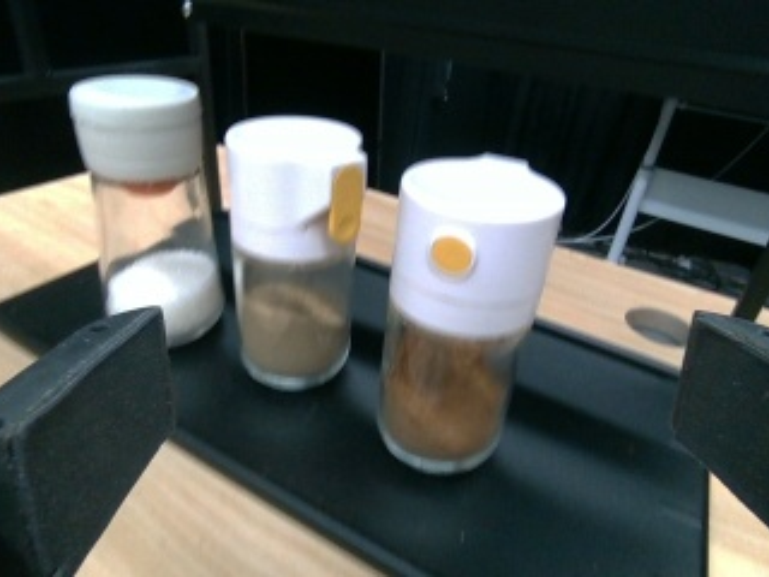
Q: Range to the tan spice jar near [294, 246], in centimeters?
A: The camera is 22.4 centimeters from the tan spice jar near [294, 246].
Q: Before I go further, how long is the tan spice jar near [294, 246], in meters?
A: That's around 0.137 meters.
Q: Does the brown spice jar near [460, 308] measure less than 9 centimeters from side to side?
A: Yes
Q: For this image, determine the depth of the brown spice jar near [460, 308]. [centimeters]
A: That's 18.4 centimeters.
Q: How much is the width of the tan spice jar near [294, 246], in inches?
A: I'd say 2.1 inches.
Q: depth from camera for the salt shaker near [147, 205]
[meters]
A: Depth: 0.252 meters.
